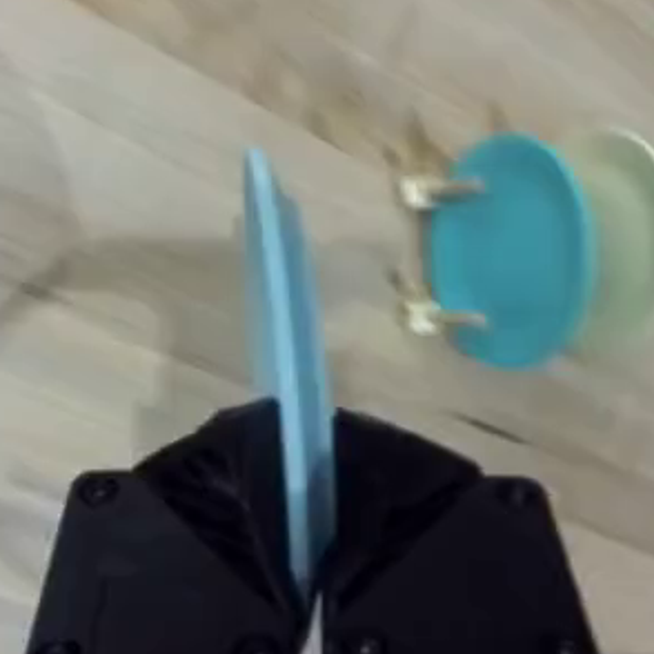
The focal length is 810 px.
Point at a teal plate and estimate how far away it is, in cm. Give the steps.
Location: (508, 234)
Edges: (512, 134), (512, 368)
Span in pixels = 368 - 134 = 234 px
Real span ≈ 11.0 cm
Distance = focal length · real span / span in pixels = 810 · 11.0 / 234 = 38.1 cm
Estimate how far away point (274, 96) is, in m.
0.419
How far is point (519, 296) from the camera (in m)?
0.389
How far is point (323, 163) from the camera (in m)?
0.431
